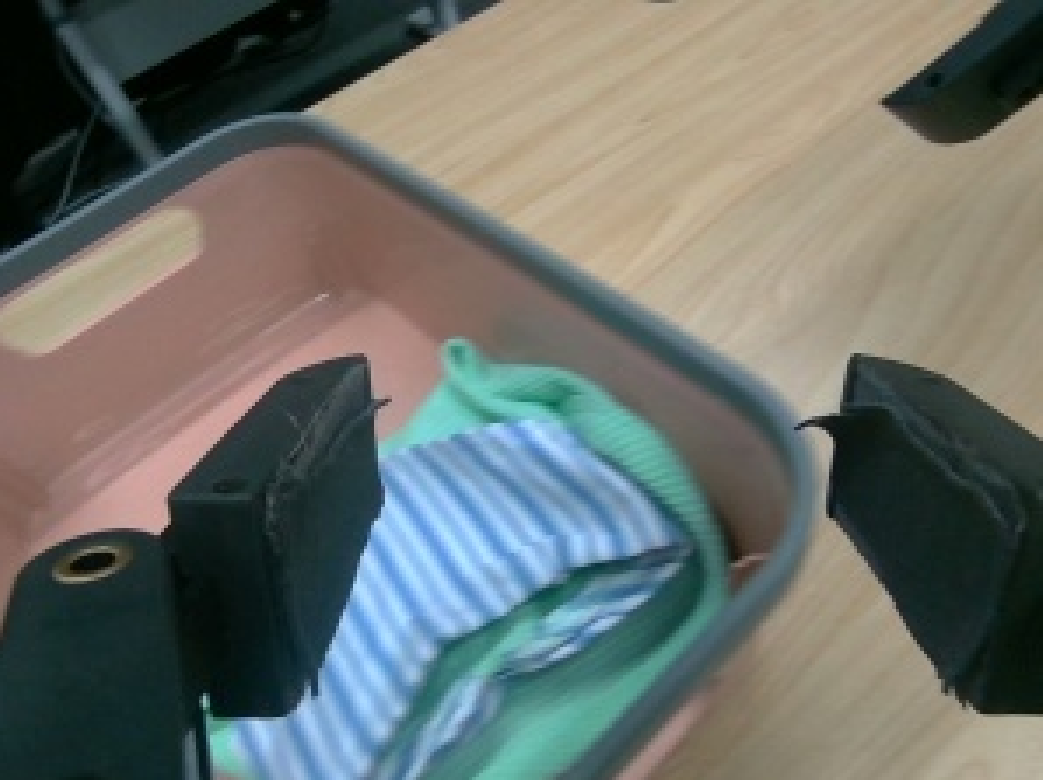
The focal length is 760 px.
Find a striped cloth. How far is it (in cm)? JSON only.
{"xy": [512, 519], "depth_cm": 23.0}
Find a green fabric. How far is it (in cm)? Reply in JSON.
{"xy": [565, 701], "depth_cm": 22.1}
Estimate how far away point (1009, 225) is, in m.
0.318
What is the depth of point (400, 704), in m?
0.200
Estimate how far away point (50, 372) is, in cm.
28.9
